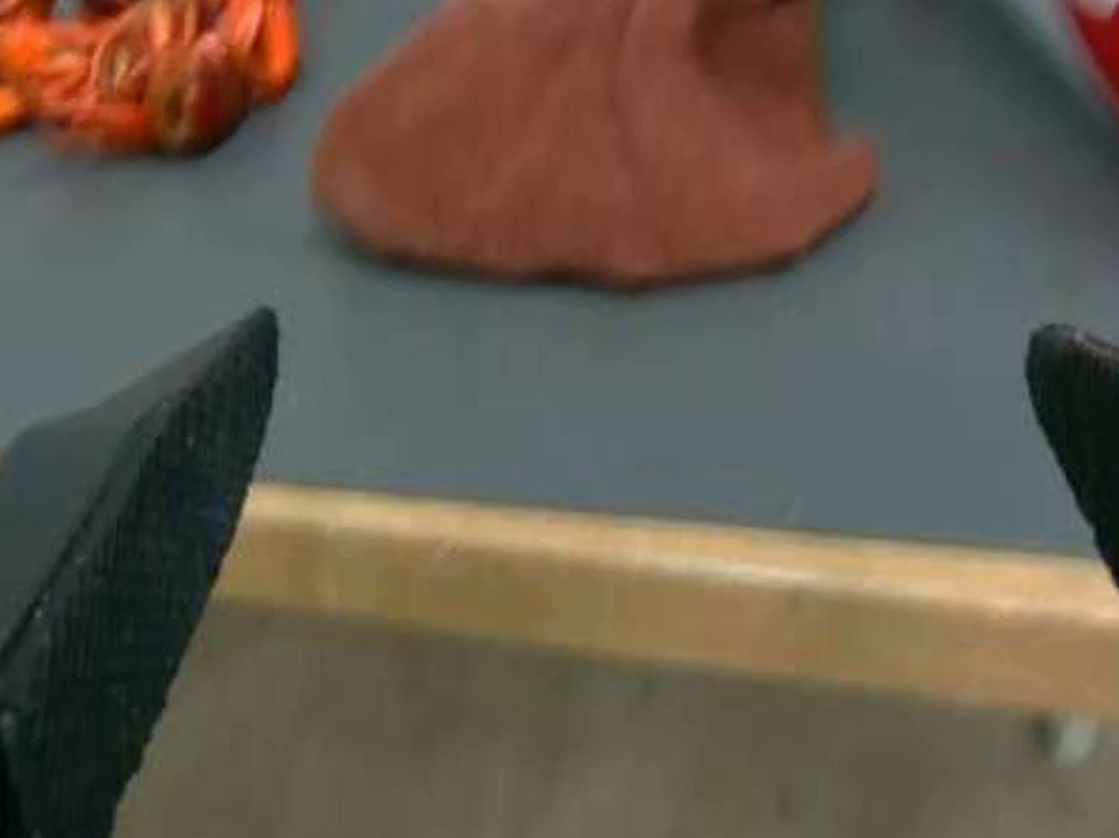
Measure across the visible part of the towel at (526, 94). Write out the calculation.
True size ≈ 14.8 cm
Edge pixels: (356, 82), (826, 116)
Apparent size = sqrt((826 - 356)^2 + (116 - 82)^2) = 471 px
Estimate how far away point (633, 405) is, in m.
0.219
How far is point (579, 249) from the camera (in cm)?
24.2
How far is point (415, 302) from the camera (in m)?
0.254
